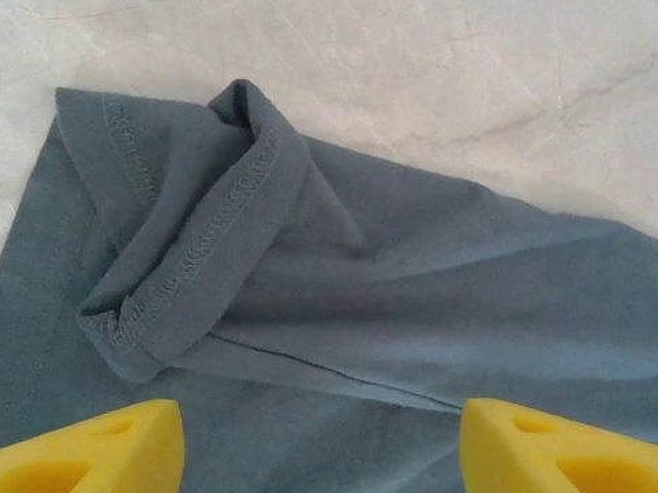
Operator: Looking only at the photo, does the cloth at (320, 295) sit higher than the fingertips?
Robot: Yes.
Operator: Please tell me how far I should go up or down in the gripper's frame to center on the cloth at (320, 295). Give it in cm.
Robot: Go 3.1cm down.
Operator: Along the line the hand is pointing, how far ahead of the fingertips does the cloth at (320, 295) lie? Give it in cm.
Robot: Estimated 8.8cm.
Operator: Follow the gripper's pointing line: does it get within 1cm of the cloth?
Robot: No
